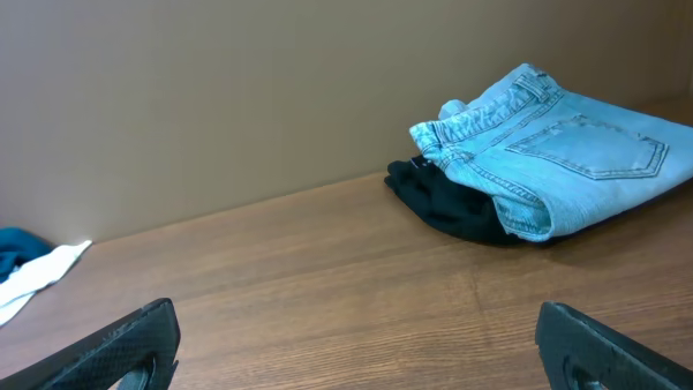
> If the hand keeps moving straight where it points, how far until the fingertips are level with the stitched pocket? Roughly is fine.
29cm
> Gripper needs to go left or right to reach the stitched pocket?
right
